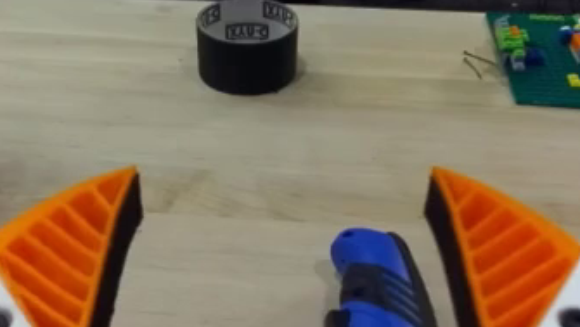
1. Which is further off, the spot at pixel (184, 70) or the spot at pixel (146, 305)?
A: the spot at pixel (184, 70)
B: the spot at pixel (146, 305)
A: the spot at pixel (184, 70)
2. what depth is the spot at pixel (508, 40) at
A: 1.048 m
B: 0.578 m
B: 0.578 m
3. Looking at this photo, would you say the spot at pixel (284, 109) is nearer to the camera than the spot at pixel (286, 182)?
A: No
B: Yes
A: No
